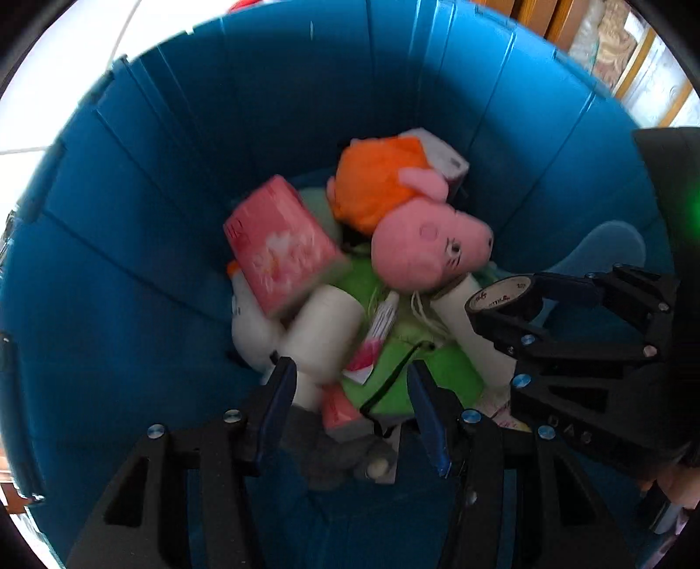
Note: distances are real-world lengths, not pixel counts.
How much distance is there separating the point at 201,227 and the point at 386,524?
0.417 metres

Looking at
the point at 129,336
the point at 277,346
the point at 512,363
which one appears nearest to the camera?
the point at 129,336

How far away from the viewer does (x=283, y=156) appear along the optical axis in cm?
34.7

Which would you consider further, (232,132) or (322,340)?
(232,132)

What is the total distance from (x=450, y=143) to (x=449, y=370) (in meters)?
0.289

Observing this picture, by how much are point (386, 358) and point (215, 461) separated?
0.190 meters

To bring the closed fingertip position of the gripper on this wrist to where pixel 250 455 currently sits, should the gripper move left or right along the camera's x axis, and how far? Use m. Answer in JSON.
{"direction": "left", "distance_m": 0.028}

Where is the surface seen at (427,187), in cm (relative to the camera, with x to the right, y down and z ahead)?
(7.8, -10.4, 24.1)

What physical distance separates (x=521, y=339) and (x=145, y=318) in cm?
23.3

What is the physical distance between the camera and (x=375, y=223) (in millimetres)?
256

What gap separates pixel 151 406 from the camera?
127 mm

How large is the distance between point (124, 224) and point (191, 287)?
0.091 m

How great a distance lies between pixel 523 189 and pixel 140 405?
0.385 meters

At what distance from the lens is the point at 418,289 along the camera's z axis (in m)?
0.232

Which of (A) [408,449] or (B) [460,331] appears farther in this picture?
(A) [408,449]

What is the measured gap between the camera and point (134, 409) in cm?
11.2

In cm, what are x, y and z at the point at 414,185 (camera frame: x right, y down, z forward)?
(6.5, -10.6, 24.4)

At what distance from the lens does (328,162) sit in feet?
1.269

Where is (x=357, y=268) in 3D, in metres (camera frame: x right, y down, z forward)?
(0.010, -0.028, 0.289)

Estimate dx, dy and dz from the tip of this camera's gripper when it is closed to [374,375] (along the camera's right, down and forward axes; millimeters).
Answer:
(23, 35, 95)

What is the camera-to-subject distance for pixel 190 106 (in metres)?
0.213

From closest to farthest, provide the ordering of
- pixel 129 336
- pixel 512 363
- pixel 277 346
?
1. pixel 129 336
2. pixel 512 363
3. pixel 277 346

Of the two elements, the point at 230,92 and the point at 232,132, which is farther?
the point at 232,132

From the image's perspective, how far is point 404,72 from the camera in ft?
0.881

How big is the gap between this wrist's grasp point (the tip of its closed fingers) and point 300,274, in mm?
115

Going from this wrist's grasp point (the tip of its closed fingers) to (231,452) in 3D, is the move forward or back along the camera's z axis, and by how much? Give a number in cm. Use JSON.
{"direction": "back", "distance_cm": 7.1}

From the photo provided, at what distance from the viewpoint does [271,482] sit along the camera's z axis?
211mm
